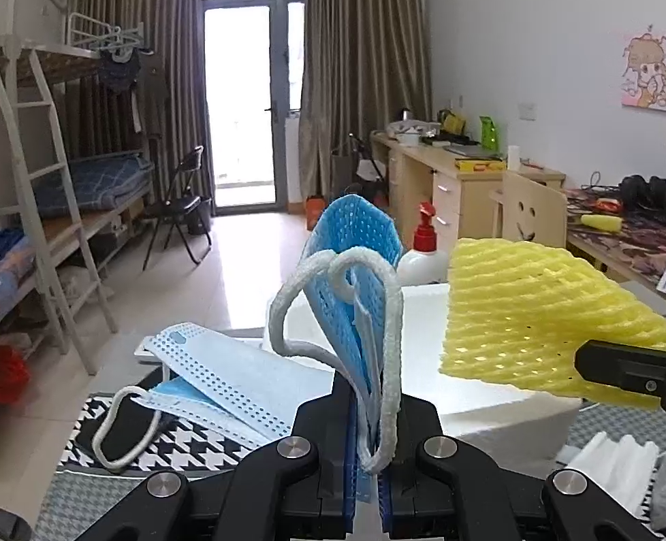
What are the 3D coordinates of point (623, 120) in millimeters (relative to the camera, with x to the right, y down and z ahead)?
(1127, -586, 1276)

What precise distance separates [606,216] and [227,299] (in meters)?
1.921

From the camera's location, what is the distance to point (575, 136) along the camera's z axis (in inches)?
63.66

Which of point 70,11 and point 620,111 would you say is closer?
point 620,111

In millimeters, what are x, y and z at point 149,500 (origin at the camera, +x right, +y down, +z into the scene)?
(-35, 43, 65)

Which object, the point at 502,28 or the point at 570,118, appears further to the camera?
the point at 502,28

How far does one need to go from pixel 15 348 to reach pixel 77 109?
258.0 centimetres

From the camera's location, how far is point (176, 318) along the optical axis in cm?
211.3

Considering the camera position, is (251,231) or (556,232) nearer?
(556,232)

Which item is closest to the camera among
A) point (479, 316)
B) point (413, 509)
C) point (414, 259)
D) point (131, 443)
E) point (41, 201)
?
point (413, 509)

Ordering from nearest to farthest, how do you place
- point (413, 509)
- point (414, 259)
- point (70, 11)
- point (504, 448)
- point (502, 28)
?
point (413, 509) < point (504, 448) < point (414, 259) < point (502, 28) < point (70, 11)

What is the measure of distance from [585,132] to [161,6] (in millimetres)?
3404

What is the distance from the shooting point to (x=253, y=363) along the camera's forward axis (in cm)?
14.9

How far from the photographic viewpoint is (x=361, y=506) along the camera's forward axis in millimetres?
201

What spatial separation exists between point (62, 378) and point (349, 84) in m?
3.070

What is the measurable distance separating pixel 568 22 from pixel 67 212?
3.136 metres

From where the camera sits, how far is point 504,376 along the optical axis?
6.66 inches

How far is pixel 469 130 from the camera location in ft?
9.031

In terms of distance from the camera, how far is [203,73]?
3.268m

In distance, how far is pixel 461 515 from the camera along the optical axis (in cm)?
6.1

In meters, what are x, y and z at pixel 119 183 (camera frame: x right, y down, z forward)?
(-1.609, -0.635, 2.812)

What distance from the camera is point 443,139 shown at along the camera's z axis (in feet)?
8.860

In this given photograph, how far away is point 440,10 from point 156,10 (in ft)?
8.009
